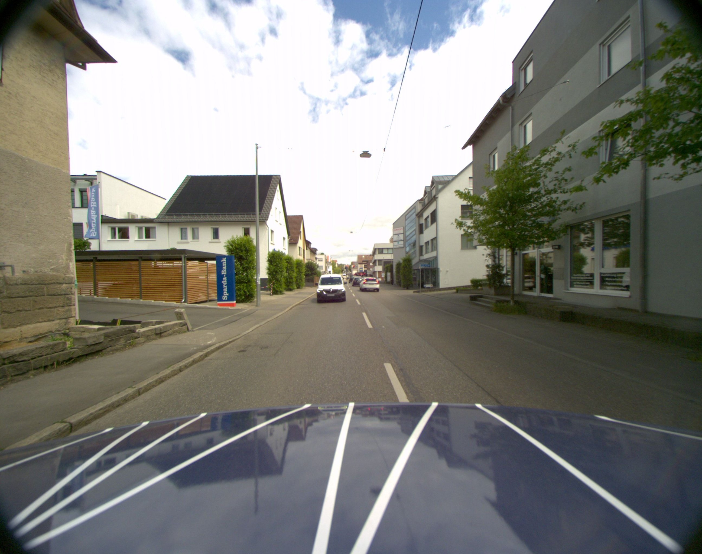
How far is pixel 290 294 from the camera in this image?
22126mm

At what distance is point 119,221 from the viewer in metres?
23.4

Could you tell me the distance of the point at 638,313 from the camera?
23.6ft

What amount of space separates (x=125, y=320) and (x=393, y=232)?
35525 mm

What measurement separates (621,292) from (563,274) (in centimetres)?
219

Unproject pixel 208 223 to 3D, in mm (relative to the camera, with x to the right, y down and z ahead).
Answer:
(-14183, -5523, 24221)

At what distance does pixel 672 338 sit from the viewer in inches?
199

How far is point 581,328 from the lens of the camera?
24.0ft

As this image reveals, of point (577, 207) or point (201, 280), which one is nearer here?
point (577, 207)

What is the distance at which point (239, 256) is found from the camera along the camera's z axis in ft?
42.9

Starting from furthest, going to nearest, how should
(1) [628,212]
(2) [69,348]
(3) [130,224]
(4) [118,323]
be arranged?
(3) [130,224]
(4) [118,323]
(1) [628,212]
(2) [69,348]

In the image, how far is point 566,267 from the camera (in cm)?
978

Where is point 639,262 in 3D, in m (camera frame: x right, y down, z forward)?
(8.31, -0.49, 7.13)

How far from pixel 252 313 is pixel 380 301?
343 inches

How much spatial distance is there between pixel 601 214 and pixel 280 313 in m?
12.6

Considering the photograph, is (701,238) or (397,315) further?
(397,315)

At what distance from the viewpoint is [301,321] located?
9544 mm

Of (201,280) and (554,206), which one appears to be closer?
(554,206)

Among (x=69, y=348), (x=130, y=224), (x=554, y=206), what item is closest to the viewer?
(x=69, y=348)

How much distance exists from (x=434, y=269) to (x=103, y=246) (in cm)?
3427

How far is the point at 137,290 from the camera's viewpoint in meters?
11.7

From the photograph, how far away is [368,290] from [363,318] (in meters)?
15.6

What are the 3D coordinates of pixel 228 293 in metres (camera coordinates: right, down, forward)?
(-5.99, 0.66, 11.89)
